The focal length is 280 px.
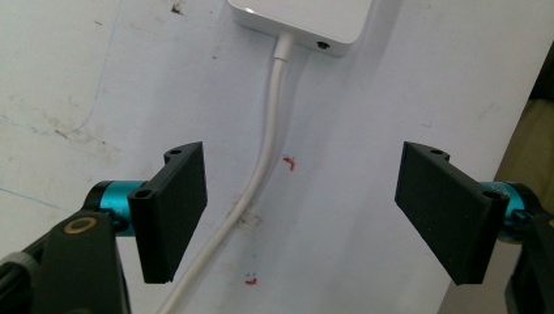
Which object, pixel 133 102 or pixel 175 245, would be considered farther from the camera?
pixel 133 102

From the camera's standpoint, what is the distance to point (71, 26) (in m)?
0.204

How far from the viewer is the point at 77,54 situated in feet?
0.675

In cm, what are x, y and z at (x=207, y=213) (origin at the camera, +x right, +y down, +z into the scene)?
(-5.3, 4.3, 21.4)

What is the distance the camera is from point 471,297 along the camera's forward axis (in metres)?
0.215

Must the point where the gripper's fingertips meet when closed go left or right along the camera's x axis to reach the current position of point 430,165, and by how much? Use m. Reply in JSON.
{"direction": "right", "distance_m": 0.039}

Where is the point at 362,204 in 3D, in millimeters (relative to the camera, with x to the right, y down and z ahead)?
(63, 35, 210)

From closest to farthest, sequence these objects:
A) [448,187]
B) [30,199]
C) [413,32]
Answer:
[448,187]
[413,32]
[30,199]

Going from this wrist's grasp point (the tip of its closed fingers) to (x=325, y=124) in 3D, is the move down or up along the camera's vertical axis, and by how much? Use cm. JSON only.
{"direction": "up", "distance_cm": 2.5}

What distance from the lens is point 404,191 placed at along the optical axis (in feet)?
0.375

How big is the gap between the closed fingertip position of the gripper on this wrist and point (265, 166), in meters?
0.096

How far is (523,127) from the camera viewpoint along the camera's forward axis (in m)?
0.206

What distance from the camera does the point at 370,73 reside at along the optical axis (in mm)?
201

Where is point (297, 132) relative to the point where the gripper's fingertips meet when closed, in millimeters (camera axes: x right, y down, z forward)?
(5, -20, 95)

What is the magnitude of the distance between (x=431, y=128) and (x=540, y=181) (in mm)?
92

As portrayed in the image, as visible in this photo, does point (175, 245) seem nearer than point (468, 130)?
Yes

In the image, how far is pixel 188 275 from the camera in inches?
8.54

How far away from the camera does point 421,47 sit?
0.649 ft

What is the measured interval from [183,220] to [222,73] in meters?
0.140

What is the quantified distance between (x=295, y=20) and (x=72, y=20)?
164 mm

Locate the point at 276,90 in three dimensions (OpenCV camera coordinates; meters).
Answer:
(-0.001, -0.045, 0.193)

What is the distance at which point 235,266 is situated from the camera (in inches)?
8.56

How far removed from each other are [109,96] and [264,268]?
17.4 centimetres

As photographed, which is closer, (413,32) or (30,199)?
(413,32)

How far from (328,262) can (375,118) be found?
0.113m

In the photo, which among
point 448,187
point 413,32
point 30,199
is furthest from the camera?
point 30,199

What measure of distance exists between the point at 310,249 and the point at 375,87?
0.128m
